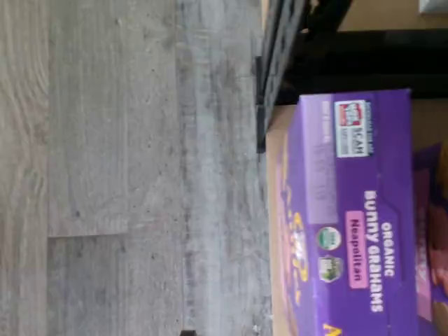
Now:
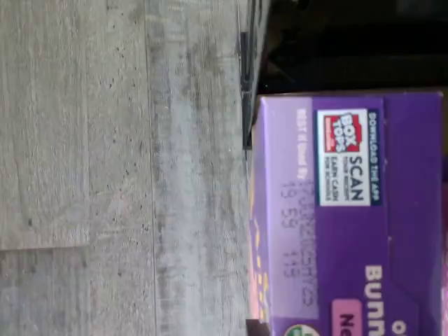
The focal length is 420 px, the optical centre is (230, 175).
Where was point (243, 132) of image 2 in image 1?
[257, 138]
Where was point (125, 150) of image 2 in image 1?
[158, 154]
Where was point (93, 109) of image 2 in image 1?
[132, 120]
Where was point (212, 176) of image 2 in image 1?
[230, 175]
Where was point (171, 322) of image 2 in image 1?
[196, 298]
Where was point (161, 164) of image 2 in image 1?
[188, 165]
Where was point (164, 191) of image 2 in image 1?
[190, 188]
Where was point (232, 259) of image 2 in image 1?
[247, 245]
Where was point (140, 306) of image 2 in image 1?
[170, 284]
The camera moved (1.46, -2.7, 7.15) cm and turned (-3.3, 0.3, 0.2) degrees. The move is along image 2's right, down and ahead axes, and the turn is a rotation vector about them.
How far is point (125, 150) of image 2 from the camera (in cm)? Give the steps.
Match in image 1: (158, 154)
Lens distortion: small
Corrected for the turn = (158, 154) rotated by (3.3, -0.3, -0.2) degrees = (155, 130)
Disparity in x = 155 − 125 = 30 px
Pixels from centre = 155 − 230 = -75 px
Depth = (focal length × move right − pixels from centre × move ahead) ÷ disparity = (420 × 1.46 − (-75) × 7.15) ÷ 30 = (613.2 − (-536.25)) ÷ 30 = 1149.45 ÷ 30 = 38.3 cm
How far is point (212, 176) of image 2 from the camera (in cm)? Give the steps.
Match in image 1: (230, 175)
Lens distortion: small
Corrected for the turn = (230, 175) rotated by (3.3, -0.3, -0.2) degrees = (228, 151)
Disparity in y = 151 − 176 = -25 px
Pixels from centre = 151 − 175 = -24 px
Depth = (focal length × move down − pixels from centre × move ahead) ÷ disparity = (420 × (-2.7) − (-24) × 7.15) ÷ (-25) = (-1134 − (-171.6)) ÷ (-25) = -962.4 ÷ (-25) = 38.5 cm
